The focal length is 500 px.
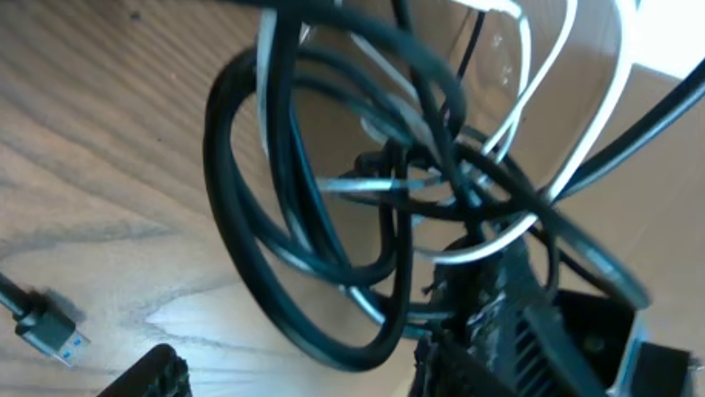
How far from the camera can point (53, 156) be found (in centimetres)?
15.0

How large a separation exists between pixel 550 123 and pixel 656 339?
366 mm

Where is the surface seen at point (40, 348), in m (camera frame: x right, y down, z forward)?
(-0.119, 0.058, 0.180)

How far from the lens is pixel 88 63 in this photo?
0.473ft

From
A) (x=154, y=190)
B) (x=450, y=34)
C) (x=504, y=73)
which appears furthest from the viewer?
(x=504, y=73)

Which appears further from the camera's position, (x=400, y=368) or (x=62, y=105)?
(x=400, y=368)

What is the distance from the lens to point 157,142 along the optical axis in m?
0.18

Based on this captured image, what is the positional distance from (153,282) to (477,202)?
0.511 feet

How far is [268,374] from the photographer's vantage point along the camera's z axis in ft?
1.26

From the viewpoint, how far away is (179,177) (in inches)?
7.86

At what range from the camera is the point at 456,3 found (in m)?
0.31

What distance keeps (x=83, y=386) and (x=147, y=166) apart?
0.381 ft

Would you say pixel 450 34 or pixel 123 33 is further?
pixel 450 34

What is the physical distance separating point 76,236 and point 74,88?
2.27 inches

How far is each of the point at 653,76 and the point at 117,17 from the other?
92.4cm

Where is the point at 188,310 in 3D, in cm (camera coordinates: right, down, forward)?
(-8.6, 5.8, 25.5)

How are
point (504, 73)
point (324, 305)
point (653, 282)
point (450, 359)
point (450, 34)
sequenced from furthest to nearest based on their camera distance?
point (653, 282) → point (504, 73) → point (324, 305) → point (450, 34) → point (450, 359)

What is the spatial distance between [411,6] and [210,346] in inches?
8.84

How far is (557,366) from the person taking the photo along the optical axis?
140mm

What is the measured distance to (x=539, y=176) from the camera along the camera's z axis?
825mm

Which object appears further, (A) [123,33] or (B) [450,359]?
(A) [123,33]

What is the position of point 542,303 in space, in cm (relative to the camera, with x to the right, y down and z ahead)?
(5.1, 2.8, 13.9)

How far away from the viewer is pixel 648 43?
80.9 cm
